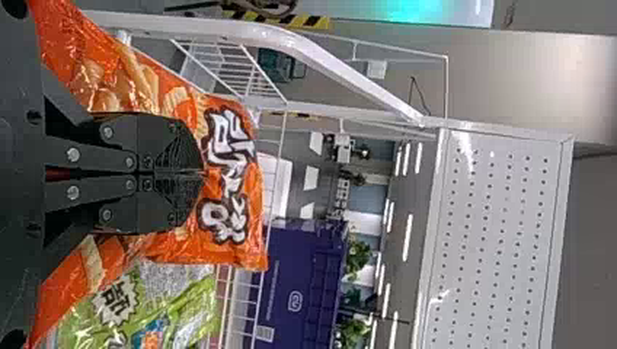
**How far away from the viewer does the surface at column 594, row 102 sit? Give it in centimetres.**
187.4 centimetres.

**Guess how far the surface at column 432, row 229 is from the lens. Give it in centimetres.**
48.5 centimetres.

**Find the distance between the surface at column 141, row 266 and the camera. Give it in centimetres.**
29.2 centimetres.

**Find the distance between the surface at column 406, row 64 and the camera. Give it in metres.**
2.047 metres.

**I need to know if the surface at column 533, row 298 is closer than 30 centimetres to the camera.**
No.

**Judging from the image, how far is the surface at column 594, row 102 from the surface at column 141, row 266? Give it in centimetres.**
250.4 centimetres.

